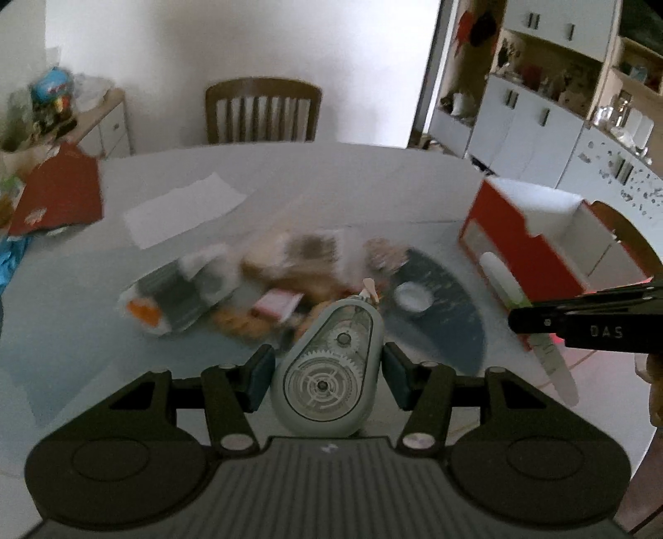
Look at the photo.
Input: How much farther away does the white lid @ [412, 297] sit than the grey correction-tape dispenser @ [327, 369]?
Output: 7.3 inches
Input: Is the spot at pixel [208, 273] less than 4 inches from the camera? (yes/no)
Output: no
Input: How far off is the white lid @ [412, 297] from the grey correction-tape dispenser @ [327, 369]?
Output: 8.2 inches
Input: which one is more distant the spot at pixel [466, 75] or the spot at pixel [484, 230]
Output: the spot at pixel [466, 75]
Input: How far off is the spot at pixel [284, 193] from whoever took this picture?
Output: 18.3 inches
Input: From where this photo was taken, how far away is the spot at pixel [103, 108]?
Output: 29.5 inches
Input: How far is the spot at pixel [451, 276] from where the picture was taken?
Output: 14.9 inches
